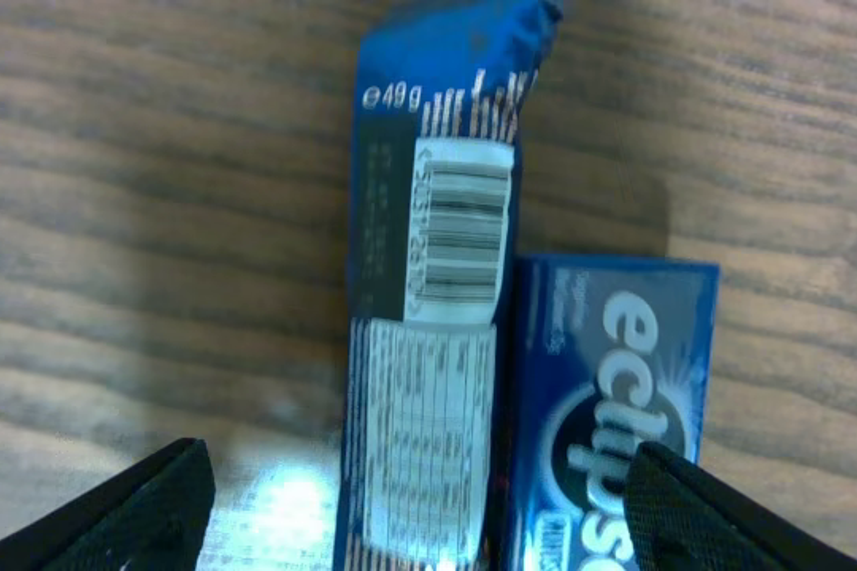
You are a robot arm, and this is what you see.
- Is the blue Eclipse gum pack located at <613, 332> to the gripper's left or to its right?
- Should be right.
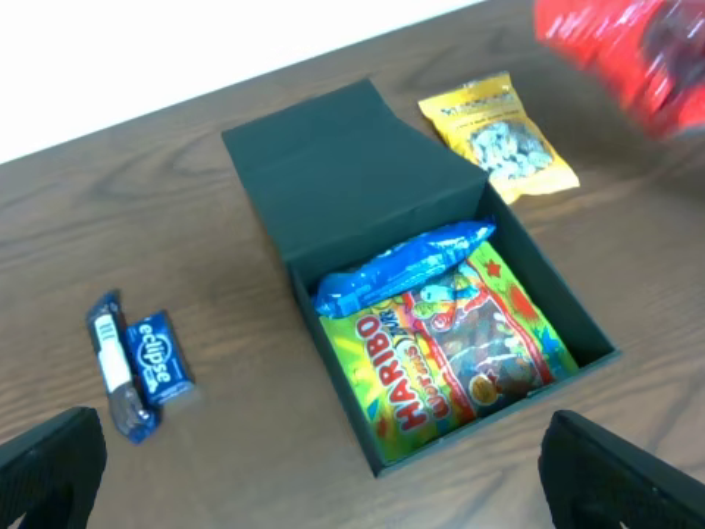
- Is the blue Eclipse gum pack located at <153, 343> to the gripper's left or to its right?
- Should be left.
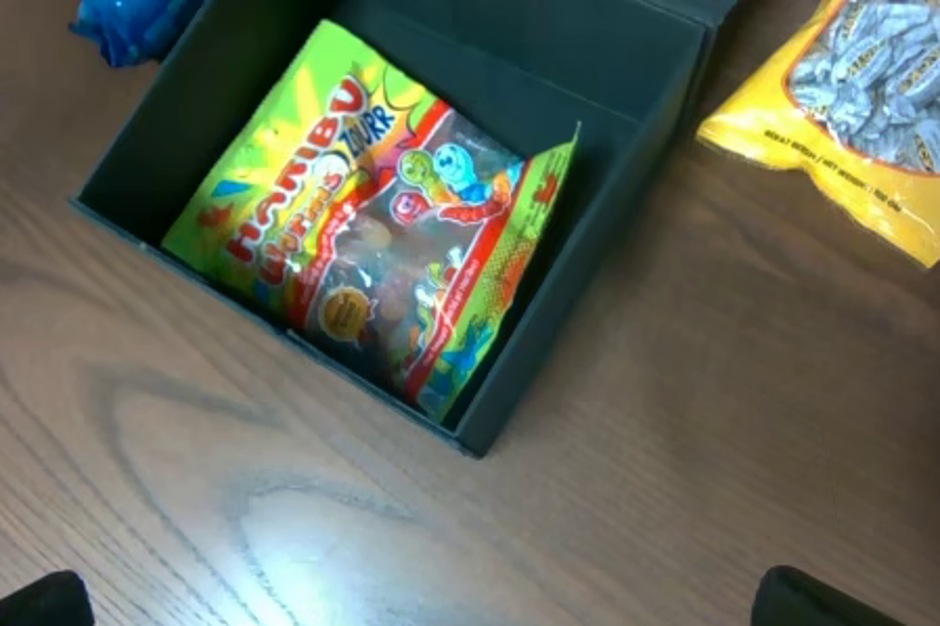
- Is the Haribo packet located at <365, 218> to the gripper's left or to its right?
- Should be left.
